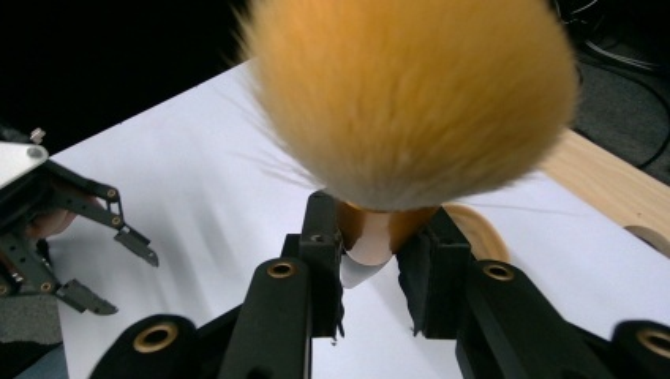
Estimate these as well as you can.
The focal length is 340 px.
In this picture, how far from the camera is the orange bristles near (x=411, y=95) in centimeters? about 4.6 centimeters
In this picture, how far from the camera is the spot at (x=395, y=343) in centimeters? about 29.5 centimeters
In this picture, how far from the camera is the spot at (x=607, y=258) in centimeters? about 31.2 centimeters
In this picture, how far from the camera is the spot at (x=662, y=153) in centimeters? about 110.7 centimeters
